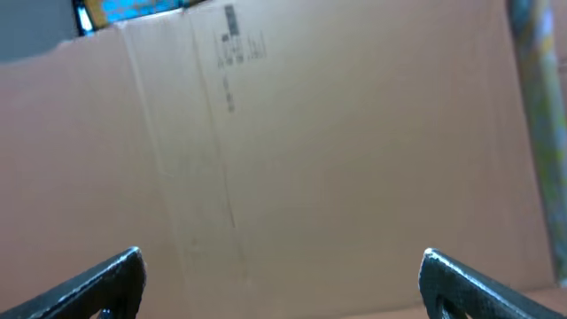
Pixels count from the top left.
I want to know how far pixel x=16, y=201 is from the camera.
(a) 44.5 cm
(b) 27.8 cm
(c) 71.2 cm
Answer:
(c) 71.2 cm
Estimate how far from the lens pixel x=99, y=145 is.
(a) 39.0 cm
(b) 67.3 cm
(c) 116.1 cm
Answer:
(b) 67.3 cm
Which object has the greater depth, pixel x=466, y=287 or the cardboard wall located at x=337, y=133?
(a) pixel x=466, y=287
(b) the cardboard wall located at x=337, y=133
Answer:
(b) the cardboard wall located at x=337, y=133
What depth would a depth sensor at the camera report for pixel x=180, y=263?
(a) 118.9 cm
(b) 68.1 cm
Answer:
(b) 68.1 cm
